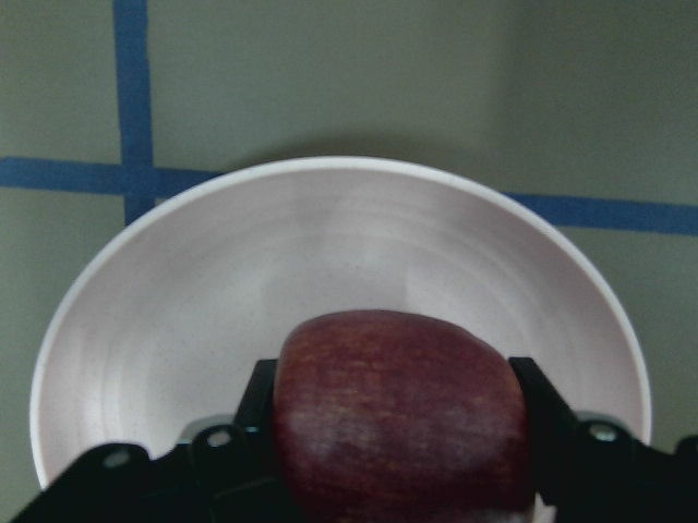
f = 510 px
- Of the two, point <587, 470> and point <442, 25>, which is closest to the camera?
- point <587, 470>
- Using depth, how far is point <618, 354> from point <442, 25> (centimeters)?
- 11.2 centimetres
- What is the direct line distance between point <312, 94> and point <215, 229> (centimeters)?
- 5.0 centimetres
